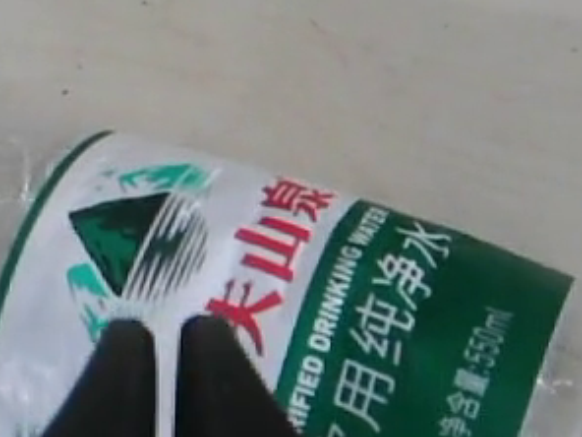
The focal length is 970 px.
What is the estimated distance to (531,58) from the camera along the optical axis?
0.207m

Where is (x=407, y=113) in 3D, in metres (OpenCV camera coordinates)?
(0.025, -0.023, 0.210)

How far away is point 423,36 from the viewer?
0.213m

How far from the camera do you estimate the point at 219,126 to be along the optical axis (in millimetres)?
219

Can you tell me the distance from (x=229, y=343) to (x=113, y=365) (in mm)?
14

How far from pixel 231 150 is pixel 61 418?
131 millimetres

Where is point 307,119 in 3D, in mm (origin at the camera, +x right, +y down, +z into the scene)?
(4, -22, 215)

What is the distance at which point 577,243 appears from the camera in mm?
199

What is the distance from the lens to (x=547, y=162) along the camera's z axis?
0.203 metres

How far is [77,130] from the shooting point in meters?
0.227

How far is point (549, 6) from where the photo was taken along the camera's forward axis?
0.208 m

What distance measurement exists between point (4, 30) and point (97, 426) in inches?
6.71

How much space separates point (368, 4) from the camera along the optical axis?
217 millimetres

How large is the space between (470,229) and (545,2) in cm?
5.0
